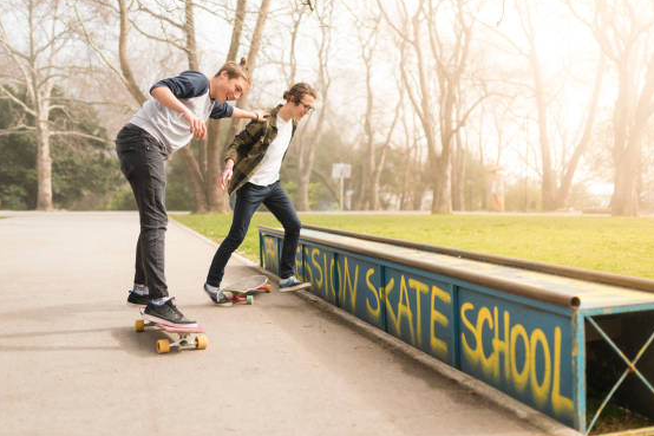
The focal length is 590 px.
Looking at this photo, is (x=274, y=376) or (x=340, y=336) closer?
(x=274, y=376)

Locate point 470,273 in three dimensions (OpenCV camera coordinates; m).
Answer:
(0.72, 0.28, 2.95)

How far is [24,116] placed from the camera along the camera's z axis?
3449 centimetres

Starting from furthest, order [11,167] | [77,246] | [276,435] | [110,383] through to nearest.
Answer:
[11,167], [77,246], [110,383], [276,435]

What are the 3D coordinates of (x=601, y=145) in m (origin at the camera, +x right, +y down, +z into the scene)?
(20.51, -5.38, 43.75)

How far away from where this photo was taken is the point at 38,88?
3364 cm

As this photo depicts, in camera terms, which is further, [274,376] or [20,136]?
[20,136]

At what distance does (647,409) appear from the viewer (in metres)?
2.58

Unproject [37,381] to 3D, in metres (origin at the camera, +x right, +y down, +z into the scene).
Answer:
(-1.54, 0.87, 3.19)

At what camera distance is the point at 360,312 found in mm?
4538

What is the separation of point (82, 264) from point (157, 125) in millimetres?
4885

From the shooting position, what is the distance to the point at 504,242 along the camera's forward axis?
11212 millimetres

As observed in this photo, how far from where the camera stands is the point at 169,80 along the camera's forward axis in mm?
3953

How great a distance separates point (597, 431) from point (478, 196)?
53912 mm

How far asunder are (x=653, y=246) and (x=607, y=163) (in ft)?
125

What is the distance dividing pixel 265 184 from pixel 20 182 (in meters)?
38.5

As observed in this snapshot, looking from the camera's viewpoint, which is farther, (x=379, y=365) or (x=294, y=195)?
(x=294, y=195)

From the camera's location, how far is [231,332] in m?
4.25

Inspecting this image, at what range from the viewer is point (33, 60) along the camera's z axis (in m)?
33.2

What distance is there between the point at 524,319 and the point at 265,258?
207 inches

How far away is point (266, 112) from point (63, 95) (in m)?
37.2

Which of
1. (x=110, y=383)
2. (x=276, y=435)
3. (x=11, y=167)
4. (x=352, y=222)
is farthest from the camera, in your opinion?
(x=11, y=167)

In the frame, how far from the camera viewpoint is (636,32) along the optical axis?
21.0 metres
